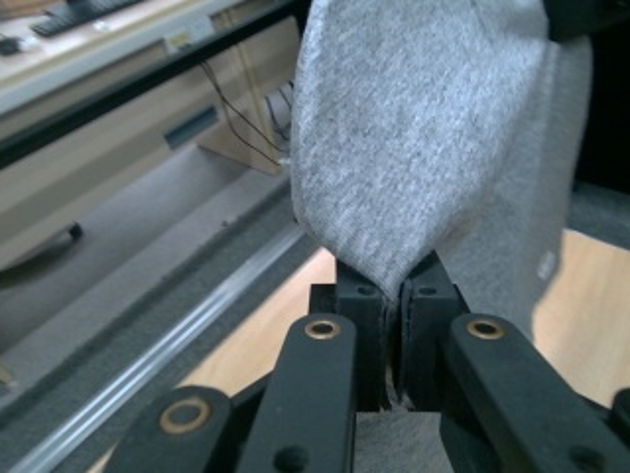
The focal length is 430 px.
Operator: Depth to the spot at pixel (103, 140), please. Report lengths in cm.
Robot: 127.7
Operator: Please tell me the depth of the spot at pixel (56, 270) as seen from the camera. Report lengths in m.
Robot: 1.642
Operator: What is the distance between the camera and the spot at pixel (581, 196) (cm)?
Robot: 131.6
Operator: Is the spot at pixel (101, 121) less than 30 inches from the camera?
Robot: no
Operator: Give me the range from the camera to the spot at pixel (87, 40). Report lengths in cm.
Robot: 116.1
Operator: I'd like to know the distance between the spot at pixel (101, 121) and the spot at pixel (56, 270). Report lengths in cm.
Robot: 70.3
